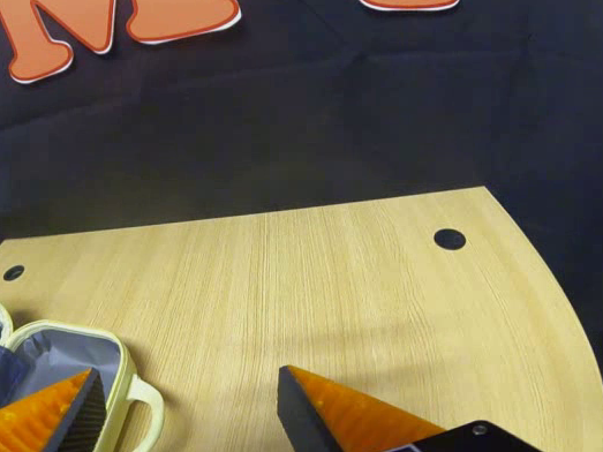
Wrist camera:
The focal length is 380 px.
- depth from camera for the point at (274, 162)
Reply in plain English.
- The estimated depth of the point at (274, 162) from the camera is 24.3 inches.
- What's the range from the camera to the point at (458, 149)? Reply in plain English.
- In this image, the depth of the point at (458, 149) is roughly 24.7 inches.
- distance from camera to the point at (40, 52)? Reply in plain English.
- In this image, the depth of the point at (40, 52) is roughly 15.8 inches.
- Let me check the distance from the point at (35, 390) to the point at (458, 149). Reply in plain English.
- Going straight from the point at (35, 390) to the point at (458, 149) covers 32.1 inches.
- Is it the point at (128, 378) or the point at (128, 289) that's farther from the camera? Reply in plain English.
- Out of the point at (128, 378) and the point at (128, 289), the one further from the camera is the point at (128, 289).
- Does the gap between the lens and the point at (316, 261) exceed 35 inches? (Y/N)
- N
